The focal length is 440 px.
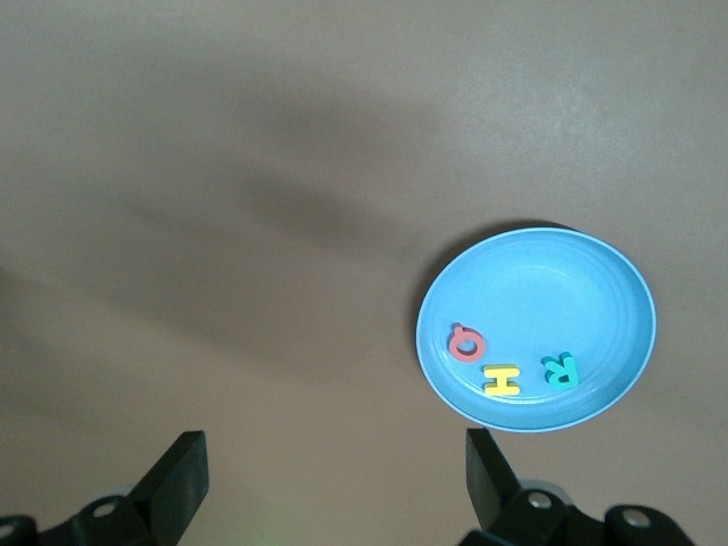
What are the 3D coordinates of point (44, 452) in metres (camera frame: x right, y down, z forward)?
(-0.392, 0.216, 0.531)

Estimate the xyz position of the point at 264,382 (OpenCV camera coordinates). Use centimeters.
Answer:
(-10.5, 11.2, 45.4)

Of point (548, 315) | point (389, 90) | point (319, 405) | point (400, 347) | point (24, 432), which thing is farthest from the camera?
point (24, 432)

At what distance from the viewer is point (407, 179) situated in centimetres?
36.5

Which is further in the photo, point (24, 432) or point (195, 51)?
point (24, 432)

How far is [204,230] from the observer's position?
40.3 cm

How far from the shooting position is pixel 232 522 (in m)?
0.54

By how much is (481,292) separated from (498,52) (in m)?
0.19

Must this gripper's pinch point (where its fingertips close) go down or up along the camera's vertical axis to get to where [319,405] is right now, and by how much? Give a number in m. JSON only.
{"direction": "down", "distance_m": 0.076}

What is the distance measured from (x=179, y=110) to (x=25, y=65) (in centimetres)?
13.7

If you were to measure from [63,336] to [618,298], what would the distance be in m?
0.55

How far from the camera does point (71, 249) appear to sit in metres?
0.43

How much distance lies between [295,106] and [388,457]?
36.1 centimetres

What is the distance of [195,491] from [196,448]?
0.044 feet

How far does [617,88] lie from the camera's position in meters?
0.32

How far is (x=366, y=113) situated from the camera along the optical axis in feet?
1.15

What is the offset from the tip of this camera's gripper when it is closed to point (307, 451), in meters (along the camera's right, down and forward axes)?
(-0.053, 0.133, 0.315)

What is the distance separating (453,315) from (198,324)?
0.25m

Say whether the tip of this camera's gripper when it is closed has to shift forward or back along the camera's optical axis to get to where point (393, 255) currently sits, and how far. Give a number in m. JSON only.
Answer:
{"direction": "forward", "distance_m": 0.226}

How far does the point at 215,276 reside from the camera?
16.47 inches

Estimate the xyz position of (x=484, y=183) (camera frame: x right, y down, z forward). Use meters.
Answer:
(0.096, -0.075, 0.359)

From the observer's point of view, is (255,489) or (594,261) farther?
(255,489)

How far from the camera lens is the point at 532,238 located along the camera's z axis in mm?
357

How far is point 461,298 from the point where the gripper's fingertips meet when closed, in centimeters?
24.7

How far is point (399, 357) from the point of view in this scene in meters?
0.42

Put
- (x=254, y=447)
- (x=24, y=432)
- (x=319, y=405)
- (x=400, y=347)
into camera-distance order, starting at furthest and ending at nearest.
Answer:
(x=24, y=432), (x=254, y=447), (x=319, y=405), (x=400, y=347)

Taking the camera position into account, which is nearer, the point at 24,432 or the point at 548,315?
the point at 548,315
